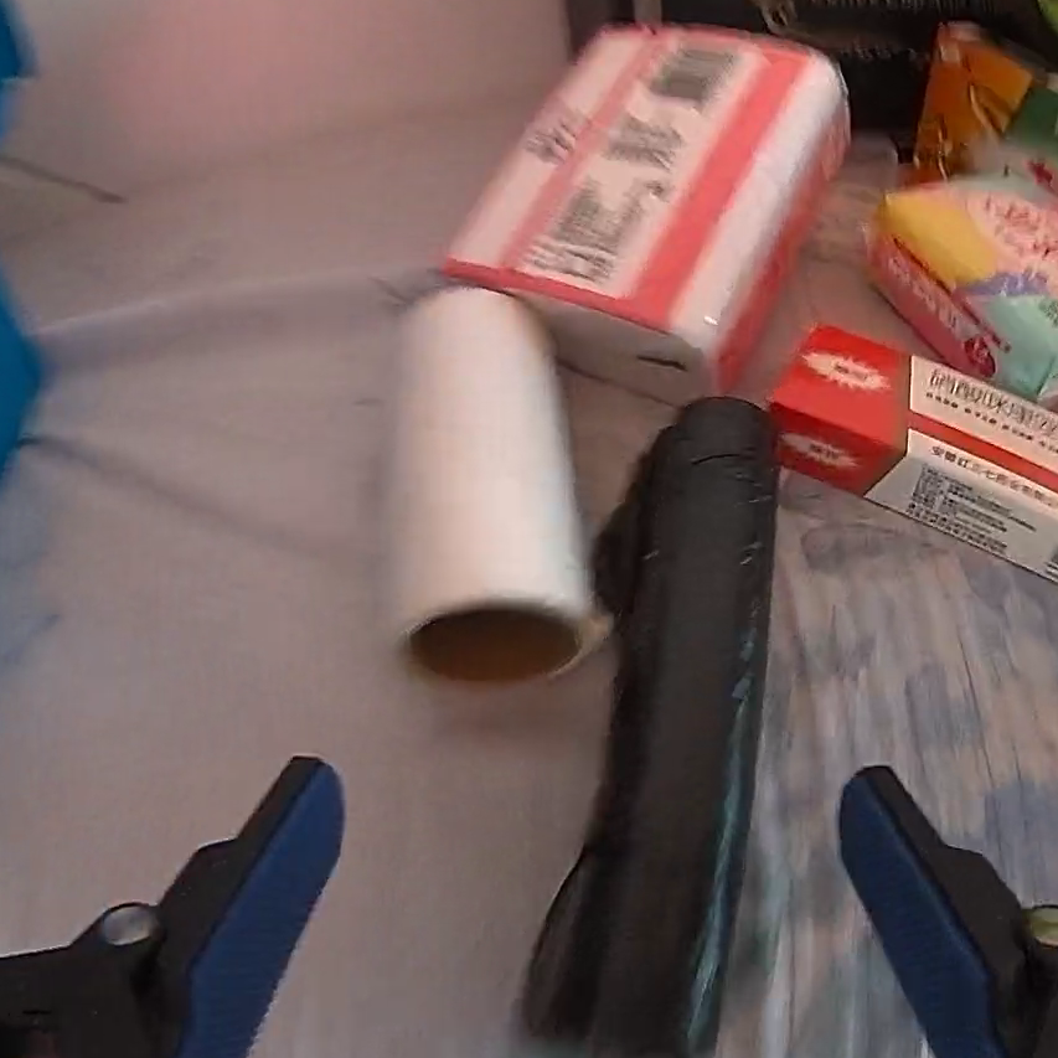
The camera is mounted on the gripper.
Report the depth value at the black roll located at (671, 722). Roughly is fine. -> About 139 millimeters
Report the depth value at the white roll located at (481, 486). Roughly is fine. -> About 158 millimeters
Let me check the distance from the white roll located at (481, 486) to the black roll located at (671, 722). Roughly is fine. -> About 62 millimeters
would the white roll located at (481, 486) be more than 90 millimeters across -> Nope
